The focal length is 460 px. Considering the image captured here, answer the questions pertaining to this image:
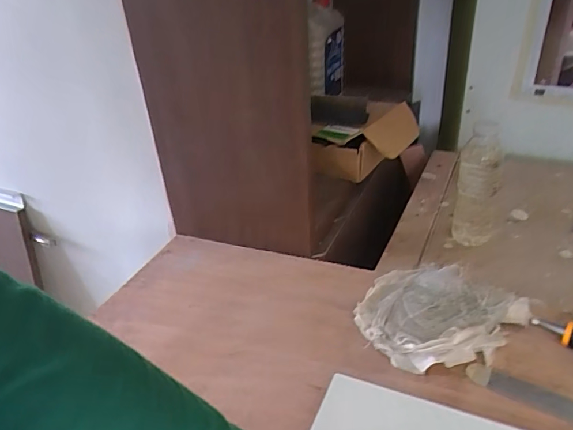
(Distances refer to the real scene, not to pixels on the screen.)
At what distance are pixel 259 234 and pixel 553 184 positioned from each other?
0.53 meters

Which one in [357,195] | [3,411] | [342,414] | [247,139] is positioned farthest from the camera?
[357,195]

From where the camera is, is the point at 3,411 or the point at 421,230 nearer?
the point at 3,411

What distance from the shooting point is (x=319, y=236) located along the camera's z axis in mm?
691

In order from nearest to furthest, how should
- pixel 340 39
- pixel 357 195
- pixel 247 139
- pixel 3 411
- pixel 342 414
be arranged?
pixel 3 411 → pixel 342 414 → pixel 247 139 → pixel 357 195 → pixel 340 39

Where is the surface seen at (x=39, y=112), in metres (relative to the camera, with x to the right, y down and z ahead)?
(-0.481, -0.200, 0.901)

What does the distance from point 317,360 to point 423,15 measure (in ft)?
2.97

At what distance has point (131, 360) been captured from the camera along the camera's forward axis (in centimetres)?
27.3

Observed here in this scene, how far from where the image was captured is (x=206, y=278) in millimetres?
670

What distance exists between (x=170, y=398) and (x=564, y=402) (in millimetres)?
396

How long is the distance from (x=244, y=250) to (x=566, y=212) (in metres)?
0.52

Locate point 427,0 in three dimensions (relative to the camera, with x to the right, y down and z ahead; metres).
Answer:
(0.329, -0.499, 1.080)

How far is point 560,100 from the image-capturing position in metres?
0.87

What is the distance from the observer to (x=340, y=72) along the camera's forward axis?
1.08 meters

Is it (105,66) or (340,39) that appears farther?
(340,39)

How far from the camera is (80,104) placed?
33.10 inches

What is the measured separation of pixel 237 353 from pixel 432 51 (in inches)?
35.84

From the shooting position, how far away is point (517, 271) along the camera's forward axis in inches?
24.92

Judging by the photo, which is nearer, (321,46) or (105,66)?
(105,66)

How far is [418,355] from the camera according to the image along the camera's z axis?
1.613 feet

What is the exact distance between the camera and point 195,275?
67.9cm

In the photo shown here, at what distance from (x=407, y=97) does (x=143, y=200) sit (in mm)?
715

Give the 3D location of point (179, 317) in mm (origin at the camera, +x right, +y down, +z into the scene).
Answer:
(-141, 135, 610)
